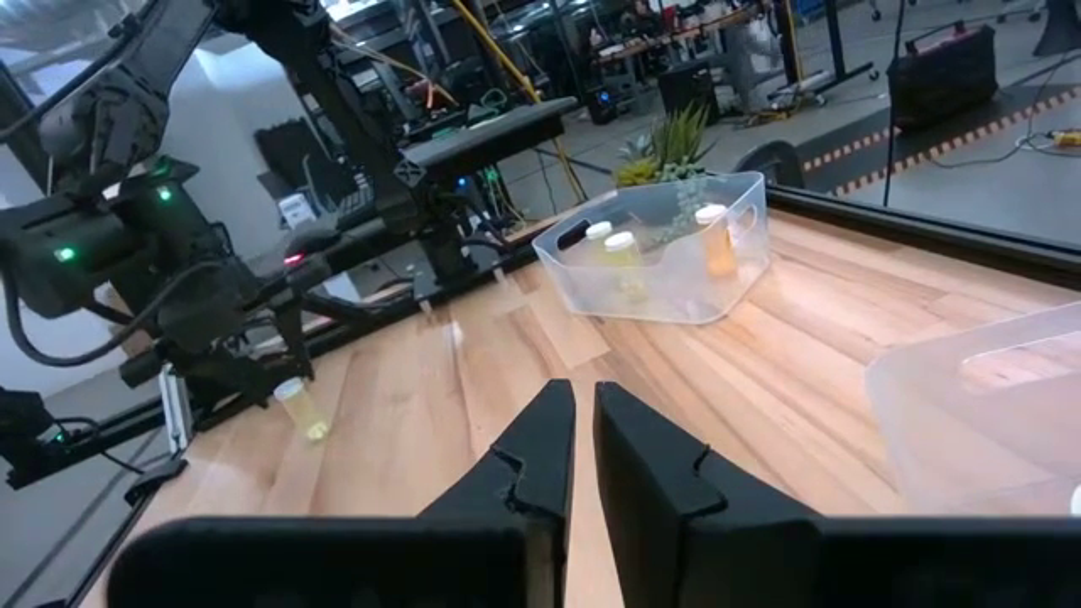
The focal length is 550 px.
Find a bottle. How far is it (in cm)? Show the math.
Position in the image: (291, 394)
Opposite edges: (285, 382), (318, 439)
Size in the image = √((318 - 285)² + (439 - 382)²) = 66 px
Physical size ≈ 6.4 cm
Distance = focal length × physical size / size in the image = 550 × 6.4 / 66 = 53.3 cm
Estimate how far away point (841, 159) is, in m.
2.936
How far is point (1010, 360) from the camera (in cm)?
30.4
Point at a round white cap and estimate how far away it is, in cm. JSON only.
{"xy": [598, 230], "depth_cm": 55.8}
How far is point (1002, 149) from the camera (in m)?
2.358
